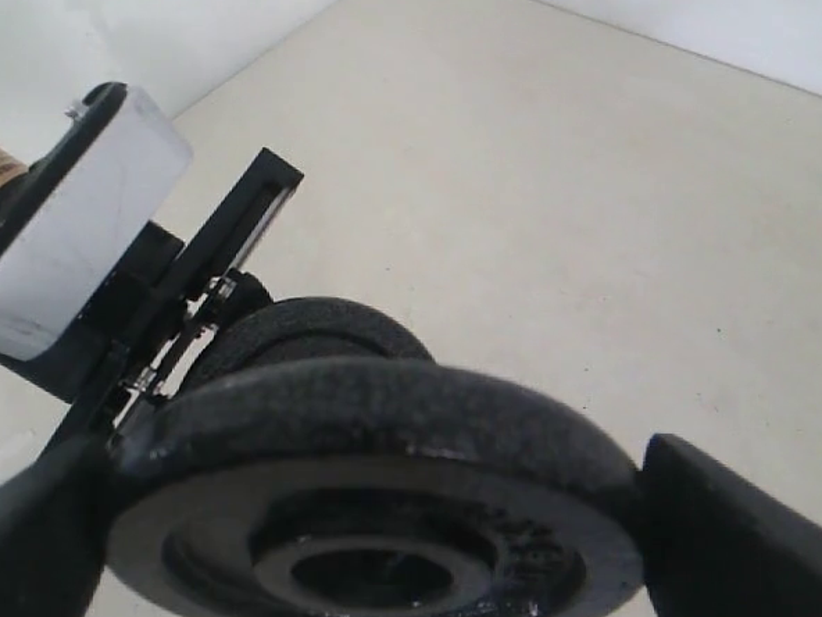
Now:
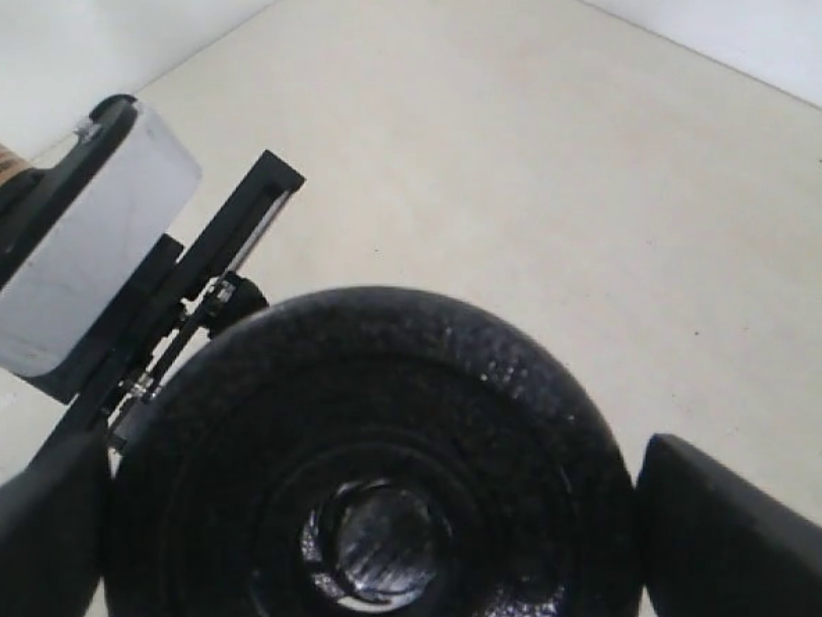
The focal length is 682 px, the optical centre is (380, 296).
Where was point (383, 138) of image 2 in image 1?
[391, 160]
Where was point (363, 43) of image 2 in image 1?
[368, 72]
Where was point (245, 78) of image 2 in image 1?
[254, 113]
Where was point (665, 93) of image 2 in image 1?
[671, 97]
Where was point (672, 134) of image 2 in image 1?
[680, 135]
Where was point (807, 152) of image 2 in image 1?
[819, 143]
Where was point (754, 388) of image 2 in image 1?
[781, 381]
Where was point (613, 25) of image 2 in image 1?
[614, 37]
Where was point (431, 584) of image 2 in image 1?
on the gripper
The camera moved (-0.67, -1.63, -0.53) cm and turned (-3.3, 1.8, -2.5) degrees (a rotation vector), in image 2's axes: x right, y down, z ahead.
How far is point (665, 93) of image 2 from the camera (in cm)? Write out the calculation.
Match in image 1: (671, 97)
Lens distortion: small
Corrected for the turn = (671, 97) rotated by (3.3, -1.8, 2.5) degrees = (660, 69)
Parallax in y = 69 - 93 = -24 px
Pixels from centre = 69 - 296 = -227 px
Depth = (focal length * move down - pixels from centre * move ahead) / parallax = (682 * (-1.63) - (-227) * (-0.53)) / (-24) = (-1111.66 - 120.31) / (-24) = -1231.97 / (-24) = 51.3 cm
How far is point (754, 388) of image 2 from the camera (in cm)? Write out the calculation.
Match in image 1: (781, 381)
Lens distortion: small
Corrected for the turn = (781, 381) rotated by (3.3, -1.8, 2.5) degrees = (747, 357)
Parallax in y = 357 - 388 = -31 px
Pixels from centre = 357 - 296 = 61 px
Depth = (focal length * move down - pixels from centre * move ahead) / parallax = (682 * (-1.63) - 61 * (-0.53)) / (-31) = (-1111.66 - (-32.33)) / (-31) = -1079.33 / (-31) = 34.8 cm
